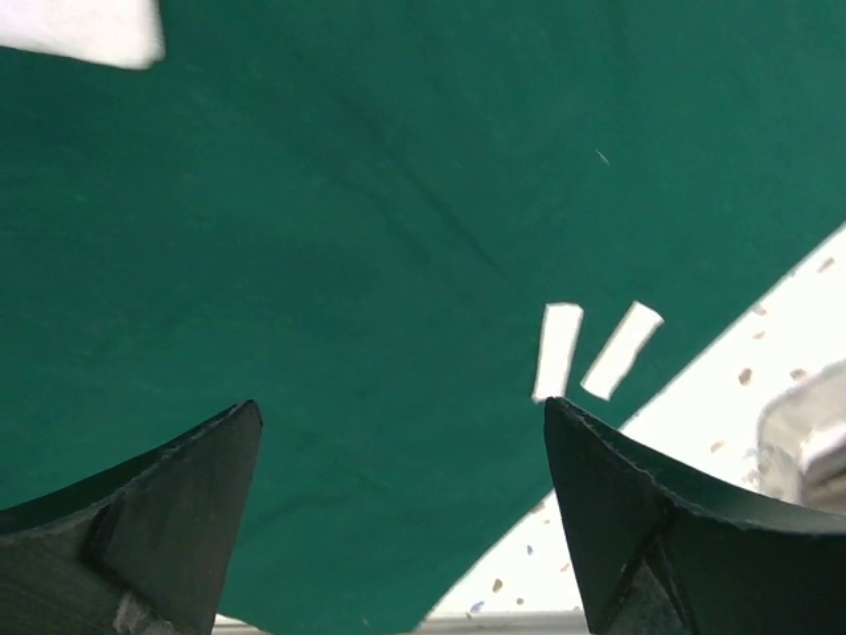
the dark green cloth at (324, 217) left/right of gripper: left
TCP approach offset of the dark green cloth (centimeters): 13.3
